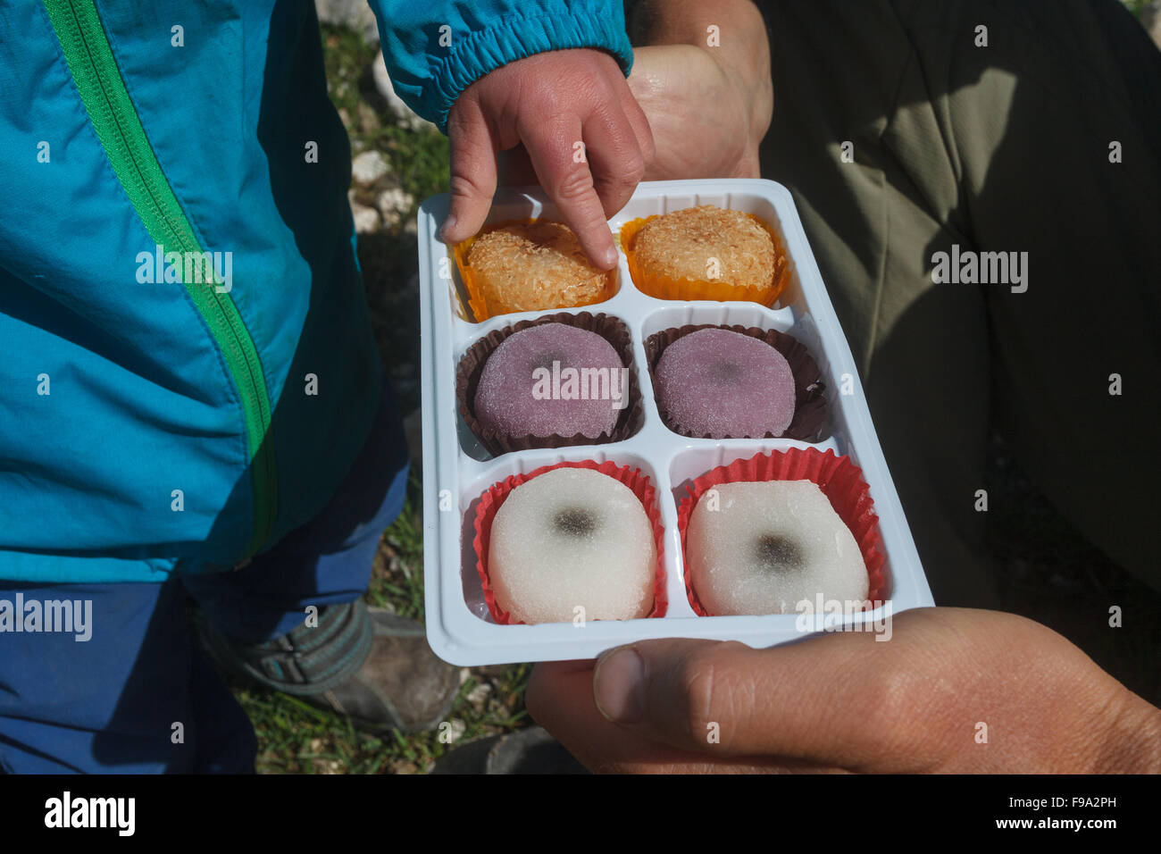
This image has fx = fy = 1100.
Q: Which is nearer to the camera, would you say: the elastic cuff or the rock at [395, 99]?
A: The elastic cuff
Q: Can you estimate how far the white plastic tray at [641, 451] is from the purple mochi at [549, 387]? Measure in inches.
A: 1.5 in
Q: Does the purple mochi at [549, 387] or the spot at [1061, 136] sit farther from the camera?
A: The spot at [1061, 136]
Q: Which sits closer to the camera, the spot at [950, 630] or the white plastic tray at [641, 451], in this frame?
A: The spot at [950, 630]
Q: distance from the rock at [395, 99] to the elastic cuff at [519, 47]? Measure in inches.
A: 19.6 in
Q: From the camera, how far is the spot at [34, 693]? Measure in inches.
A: 16.4 in
